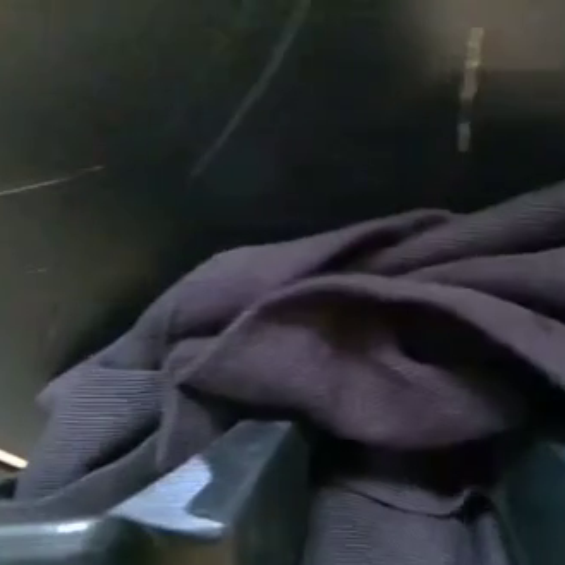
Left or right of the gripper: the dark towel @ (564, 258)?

right

